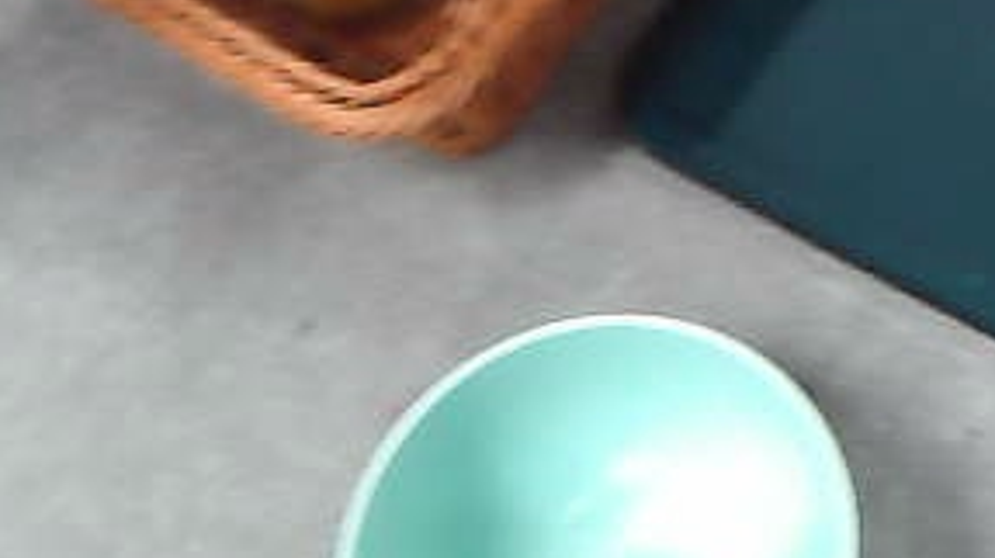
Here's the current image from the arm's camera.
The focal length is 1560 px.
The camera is 36.6 cm above the work surface.
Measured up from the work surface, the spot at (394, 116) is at 6.0 cm.
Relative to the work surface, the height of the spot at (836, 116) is 0.0 cm.
